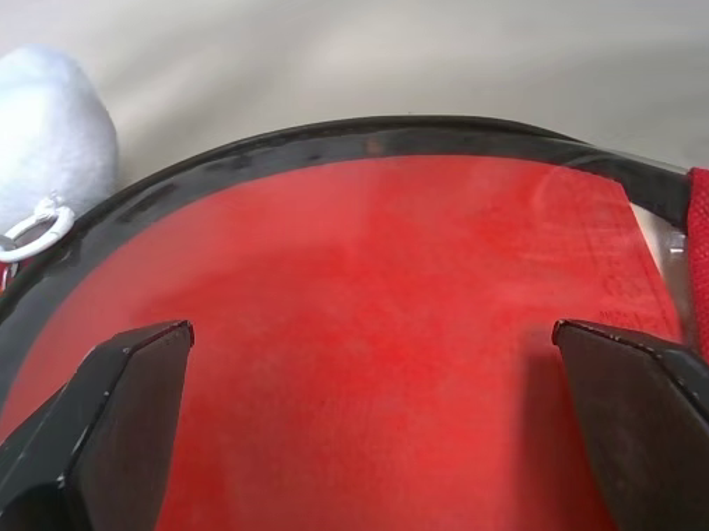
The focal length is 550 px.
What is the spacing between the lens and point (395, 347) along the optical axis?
0.12 m

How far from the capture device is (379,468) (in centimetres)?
9.7

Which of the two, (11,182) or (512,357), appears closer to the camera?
(512,357)

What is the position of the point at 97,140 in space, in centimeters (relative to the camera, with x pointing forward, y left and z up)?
(18.4, 8.7, 4.2)

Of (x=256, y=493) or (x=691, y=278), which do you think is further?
(x=691, y=278)

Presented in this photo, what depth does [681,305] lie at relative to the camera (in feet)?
0.37

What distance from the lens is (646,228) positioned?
5.00 inches

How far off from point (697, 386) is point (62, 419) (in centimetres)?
7.8

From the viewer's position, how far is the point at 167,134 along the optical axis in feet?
0.73

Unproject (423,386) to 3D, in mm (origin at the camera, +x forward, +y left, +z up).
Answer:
(108, -13, -24)

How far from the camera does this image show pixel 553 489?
91 millimetres

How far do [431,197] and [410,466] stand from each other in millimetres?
72

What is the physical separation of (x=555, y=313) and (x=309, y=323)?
5.2 cm

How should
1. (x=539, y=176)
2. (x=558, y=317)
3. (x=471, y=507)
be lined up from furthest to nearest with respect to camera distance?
(x=539, y=176) > (x=558, y=317) > (x=471, y=507)

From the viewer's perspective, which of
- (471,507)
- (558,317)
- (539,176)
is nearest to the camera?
(471,507)

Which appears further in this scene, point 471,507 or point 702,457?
point 471,507

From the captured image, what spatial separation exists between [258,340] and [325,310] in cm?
1.6

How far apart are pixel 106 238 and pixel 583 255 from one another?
0.12 meters

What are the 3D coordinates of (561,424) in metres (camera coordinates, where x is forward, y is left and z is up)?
(0.099, -0.037, -0.029)

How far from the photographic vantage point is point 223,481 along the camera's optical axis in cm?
9.6

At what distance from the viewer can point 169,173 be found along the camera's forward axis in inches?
6.48

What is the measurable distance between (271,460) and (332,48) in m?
0.21

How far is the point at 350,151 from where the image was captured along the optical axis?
164 millimetres
